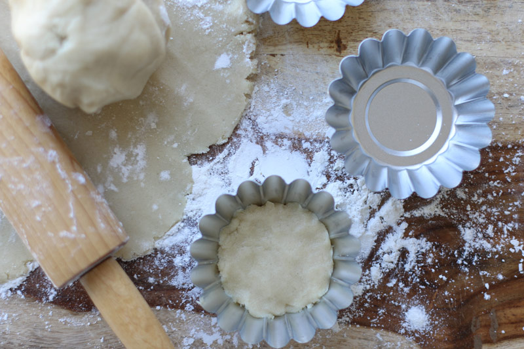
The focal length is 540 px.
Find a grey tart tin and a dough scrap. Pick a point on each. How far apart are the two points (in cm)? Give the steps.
Grey tart tin: at (288, 321), depth ≈ 31.8 cm
Dough scrap: at (274, 259), depth ≈ 32.0 cm
Gap in the image plane ≈ 3.7 cm
Depth gap = 32.0 - 31.8 = 0.2 cm
Total distance = √(gap in the image plane² + depth gap²) = √(3.7² + 0.2²) = 3.7 cm
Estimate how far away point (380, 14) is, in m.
0.340
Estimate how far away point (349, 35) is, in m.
0.340
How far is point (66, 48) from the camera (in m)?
0.280
